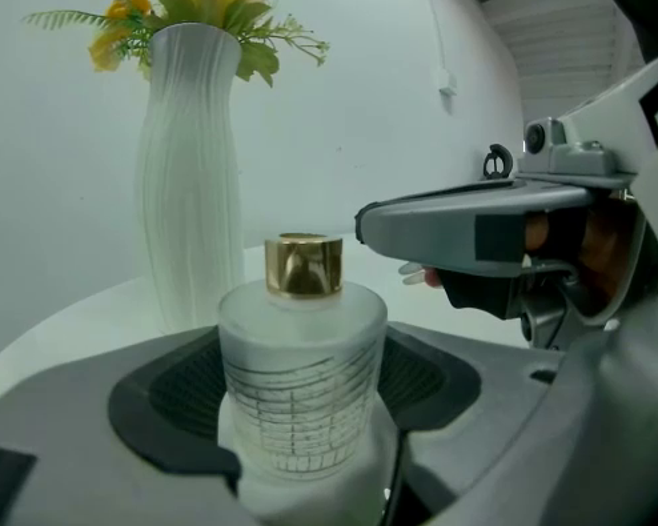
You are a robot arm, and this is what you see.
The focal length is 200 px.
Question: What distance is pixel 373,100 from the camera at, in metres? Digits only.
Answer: 0.426

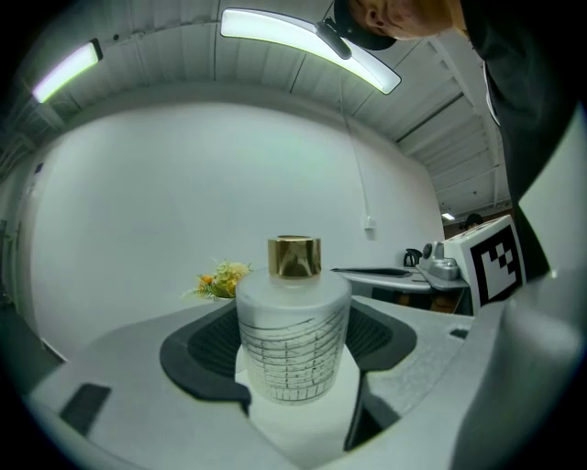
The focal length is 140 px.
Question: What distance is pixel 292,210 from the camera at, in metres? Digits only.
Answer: 0.733

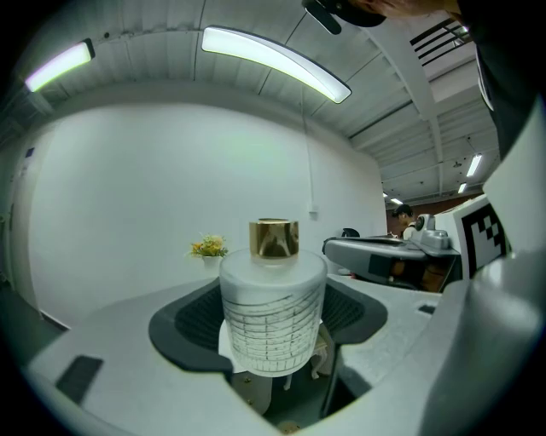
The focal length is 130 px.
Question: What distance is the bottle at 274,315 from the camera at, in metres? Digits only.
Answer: 0.058

